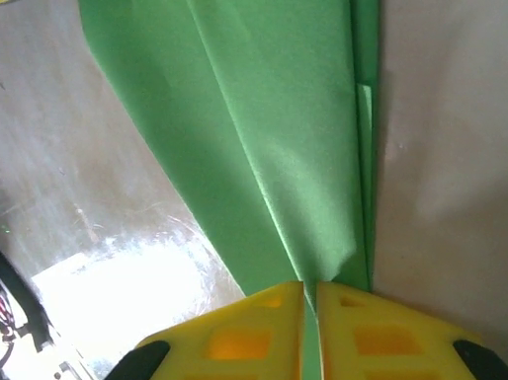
**Question:** does the gripper need to shift left to line up with the green paper seen at x=217, y=22
**Answer:** yep

**Question:** What is the projected distance from the fingertips to the green paper seen at x=217, y=22 along the approach direction? Use centimetres.
**Answer:** approx. 1.6 centimetres

**Question:** What up/down adjustment of the end effector, in its own frame, centers it on the green paper seen at x=217, y=22? Use centimetres.
**Answer:** 6.2 centimetres up

